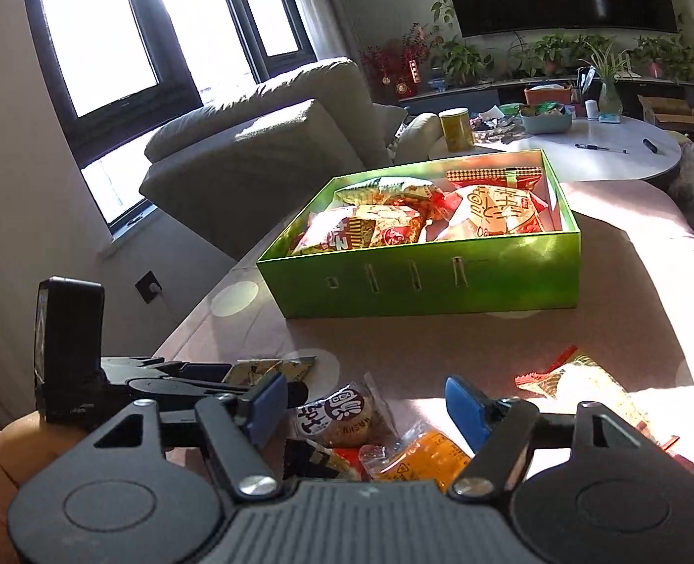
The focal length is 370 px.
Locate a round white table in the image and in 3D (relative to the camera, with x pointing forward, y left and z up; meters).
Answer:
(610,156), at (0.667, -0.615, 0.303)

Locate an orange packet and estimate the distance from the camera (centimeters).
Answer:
(424, 458), 16.3 centimeters

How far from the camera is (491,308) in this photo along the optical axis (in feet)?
0.907

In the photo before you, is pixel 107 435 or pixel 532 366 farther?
pixel 532 366

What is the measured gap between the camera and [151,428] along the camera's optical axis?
0.068 meters

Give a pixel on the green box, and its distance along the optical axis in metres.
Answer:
(427, 280), 0.282 metres

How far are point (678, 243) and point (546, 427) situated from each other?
33.3cm

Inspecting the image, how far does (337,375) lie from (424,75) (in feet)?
8.092

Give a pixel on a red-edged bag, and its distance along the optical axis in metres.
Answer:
[580,384], 0.175 metres

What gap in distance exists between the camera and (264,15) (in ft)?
5.875

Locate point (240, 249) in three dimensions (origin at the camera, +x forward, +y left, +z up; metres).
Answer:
(1.016, 0.303, 0.094)

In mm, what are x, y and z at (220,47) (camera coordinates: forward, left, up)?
(1544, 668, 1216)

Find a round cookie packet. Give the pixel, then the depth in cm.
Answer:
(345, 416), 21.3 cm

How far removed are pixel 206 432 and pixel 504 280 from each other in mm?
239

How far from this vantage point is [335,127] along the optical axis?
640 millimetres

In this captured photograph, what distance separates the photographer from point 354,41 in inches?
84.47

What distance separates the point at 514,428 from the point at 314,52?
2556mm

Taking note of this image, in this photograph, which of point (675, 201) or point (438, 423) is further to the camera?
point (675, 201)

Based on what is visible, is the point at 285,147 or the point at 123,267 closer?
the point at 285,147

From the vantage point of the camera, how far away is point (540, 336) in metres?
0.240

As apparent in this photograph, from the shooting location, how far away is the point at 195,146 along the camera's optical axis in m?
0.721

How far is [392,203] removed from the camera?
1.281ft
